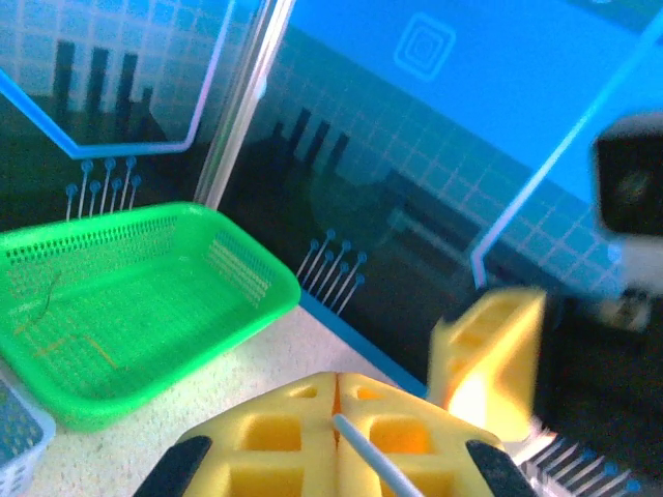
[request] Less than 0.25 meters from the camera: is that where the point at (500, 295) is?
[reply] Yes
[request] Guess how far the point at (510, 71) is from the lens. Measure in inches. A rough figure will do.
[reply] It's roughly 22 inches from the lens.
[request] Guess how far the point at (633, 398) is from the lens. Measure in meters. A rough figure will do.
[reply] 0.14 meters, roughly.
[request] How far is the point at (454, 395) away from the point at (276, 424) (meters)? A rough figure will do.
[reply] Roughly 0.07 meters in a straight line.
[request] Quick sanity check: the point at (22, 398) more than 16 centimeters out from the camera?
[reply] Yes
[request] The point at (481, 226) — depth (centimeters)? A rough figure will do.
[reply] About 63 centimeters.
